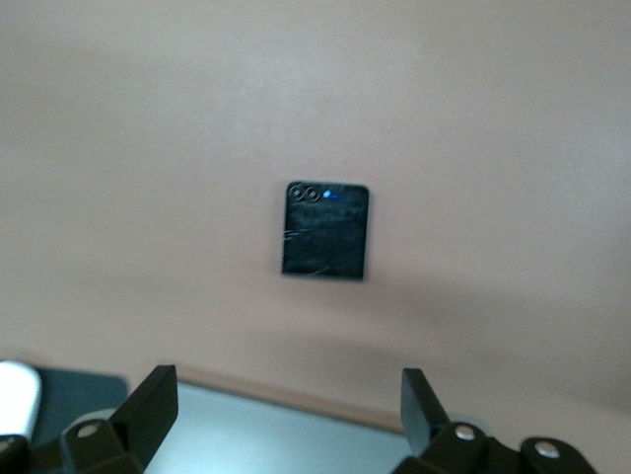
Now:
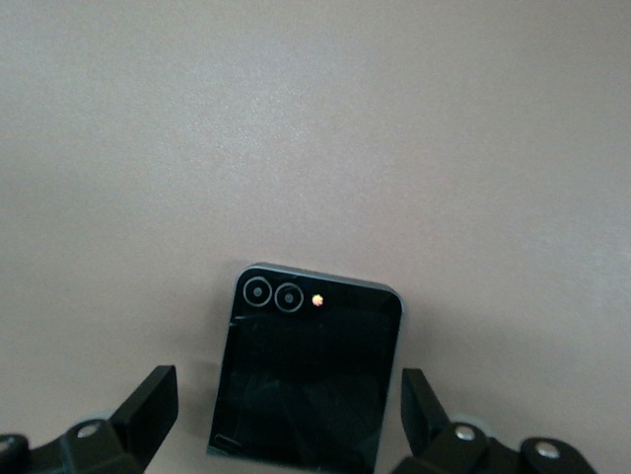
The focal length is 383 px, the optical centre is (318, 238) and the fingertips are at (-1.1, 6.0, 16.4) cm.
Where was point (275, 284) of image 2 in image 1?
[305, 188]
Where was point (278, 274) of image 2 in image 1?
[306, 183]
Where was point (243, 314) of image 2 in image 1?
[290, 204]
